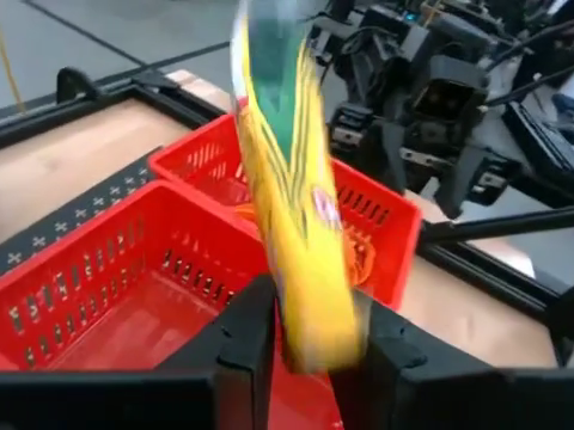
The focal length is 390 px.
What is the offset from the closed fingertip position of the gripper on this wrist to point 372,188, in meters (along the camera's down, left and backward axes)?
(-0.040, -0.059, -0.179)

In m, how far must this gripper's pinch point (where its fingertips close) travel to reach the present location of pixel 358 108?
0.29

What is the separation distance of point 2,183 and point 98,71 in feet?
8.19

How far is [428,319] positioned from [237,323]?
0.48m

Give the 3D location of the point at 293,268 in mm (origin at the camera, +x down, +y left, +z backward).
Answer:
(11, -1, -80)

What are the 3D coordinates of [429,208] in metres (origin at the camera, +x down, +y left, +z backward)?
(-0.011, -0.252, -0.703)

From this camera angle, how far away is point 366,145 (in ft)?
1.20

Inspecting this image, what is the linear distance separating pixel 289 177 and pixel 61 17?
361.6cm

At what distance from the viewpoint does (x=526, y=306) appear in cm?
57.9

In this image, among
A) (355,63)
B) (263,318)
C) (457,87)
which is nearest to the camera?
(263,318)

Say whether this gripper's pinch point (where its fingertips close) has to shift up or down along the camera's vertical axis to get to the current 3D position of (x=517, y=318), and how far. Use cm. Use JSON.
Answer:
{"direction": "down", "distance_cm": 12.7}

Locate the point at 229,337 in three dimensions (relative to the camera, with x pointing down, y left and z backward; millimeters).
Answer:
(21, 10, -67)

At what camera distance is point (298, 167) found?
0.281 feet

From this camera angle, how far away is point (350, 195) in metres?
0.30

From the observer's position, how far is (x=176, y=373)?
0.112 feet

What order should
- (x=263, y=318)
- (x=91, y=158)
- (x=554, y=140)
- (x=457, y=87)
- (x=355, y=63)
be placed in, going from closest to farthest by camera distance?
(x=263, y=318)
(x=457, y=87)
(x=91, y=158)
(x=355, y=63)
(x=554, y=140)

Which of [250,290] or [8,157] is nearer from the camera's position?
[250,290]

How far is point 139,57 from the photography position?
2802 mm

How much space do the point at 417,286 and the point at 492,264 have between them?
157mm

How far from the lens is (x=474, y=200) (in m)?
0.40

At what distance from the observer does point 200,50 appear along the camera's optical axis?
3.35 meters

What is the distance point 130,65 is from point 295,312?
3109 millimetres

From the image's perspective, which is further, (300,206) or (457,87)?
(457,87)

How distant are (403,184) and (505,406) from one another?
299 millimetres

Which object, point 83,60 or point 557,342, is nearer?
point 557,342

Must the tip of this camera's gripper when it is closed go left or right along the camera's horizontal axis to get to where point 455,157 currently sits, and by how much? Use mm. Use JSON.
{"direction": "right", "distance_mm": 155}

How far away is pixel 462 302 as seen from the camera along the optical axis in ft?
1.80
